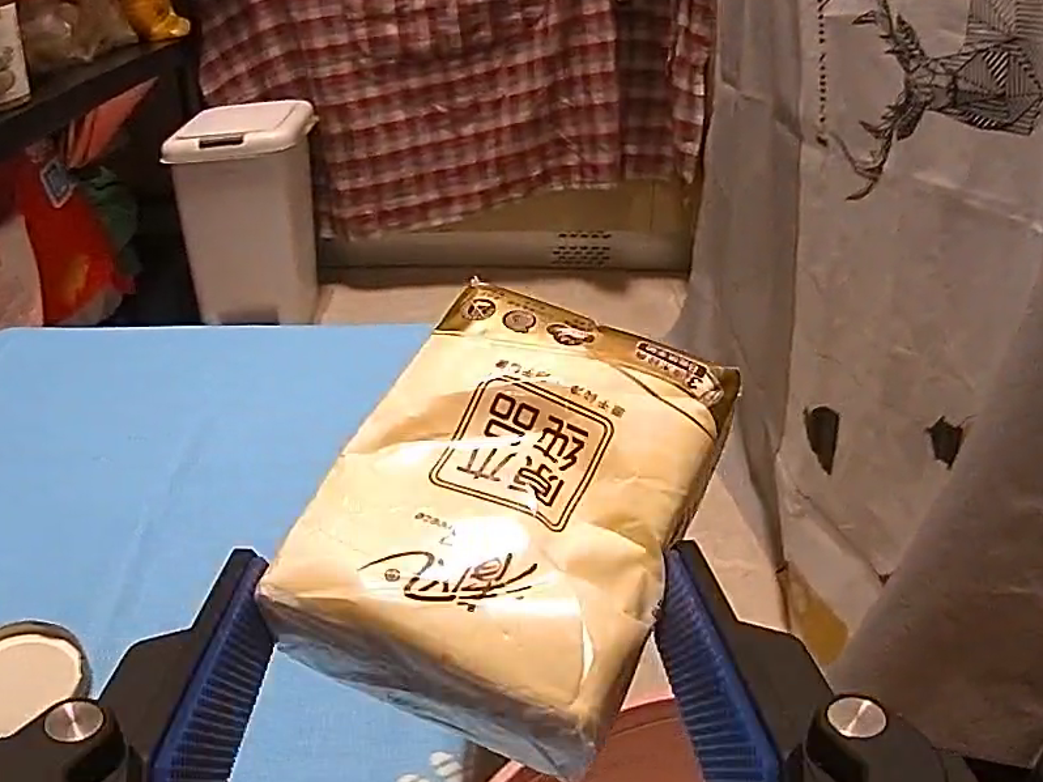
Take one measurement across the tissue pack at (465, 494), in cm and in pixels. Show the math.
Physical span ≈ 5.3 cm
Edge pixels: (349, 441), (662, 585)
Span in the image = √((662 - 349)² + (585 - 441)²) = 345 px
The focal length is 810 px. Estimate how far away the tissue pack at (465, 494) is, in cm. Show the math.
Distance = focal length · physical span / span in the image = 810 · 5.3 / 345 = 12.4 cm
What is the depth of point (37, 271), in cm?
86.4
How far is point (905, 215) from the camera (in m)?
0.46
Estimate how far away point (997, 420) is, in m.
0.31
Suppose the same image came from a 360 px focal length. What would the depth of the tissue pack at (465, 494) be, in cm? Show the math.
Distance = focal length · physical span / span in the image = 360 · 5.3 / 345 = 5.5 cm
